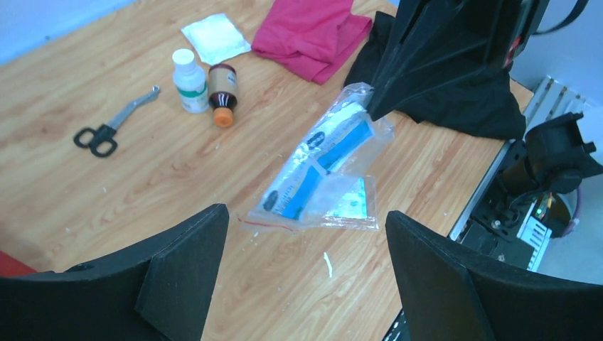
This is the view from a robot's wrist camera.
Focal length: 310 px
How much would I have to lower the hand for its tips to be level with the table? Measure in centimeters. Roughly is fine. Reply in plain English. The tool tip's height over the table is 28cm.
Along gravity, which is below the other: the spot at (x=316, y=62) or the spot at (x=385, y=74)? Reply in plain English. The one that's lower is the spot at (x=316, y=62).
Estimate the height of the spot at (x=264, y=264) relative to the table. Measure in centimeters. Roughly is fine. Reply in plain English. Relative to the table, the height of the spot at (x=264, y=264) is 0cm.
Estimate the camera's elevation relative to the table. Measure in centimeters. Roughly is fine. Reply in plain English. The camera is 42cm above the table.
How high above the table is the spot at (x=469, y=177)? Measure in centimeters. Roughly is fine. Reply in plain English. Measured up from the table, the spot at (x=469, y=177) is at 0cm.
